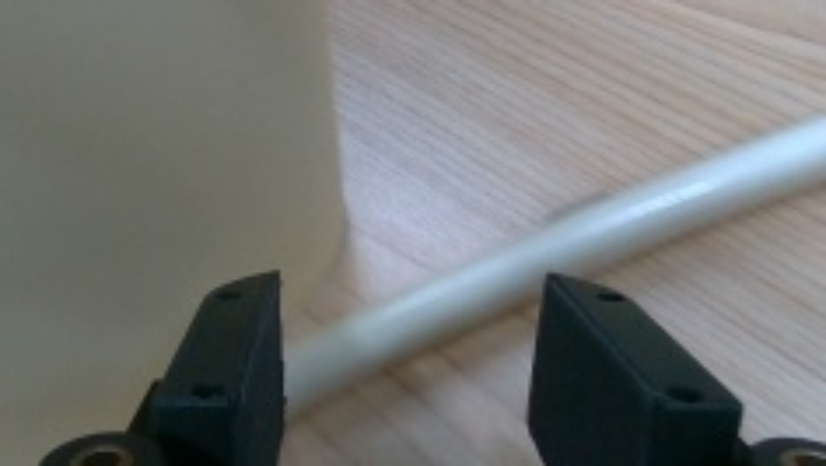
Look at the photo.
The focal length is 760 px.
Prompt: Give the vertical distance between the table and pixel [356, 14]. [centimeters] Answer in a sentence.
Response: Its height is 0.0 centimeters.

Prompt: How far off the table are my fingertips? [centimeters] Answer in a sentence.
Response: The tips are 2.2 centimeters up.

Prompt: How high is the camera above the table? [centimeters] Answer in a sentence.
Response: The camera is at 12.8 centimeters.

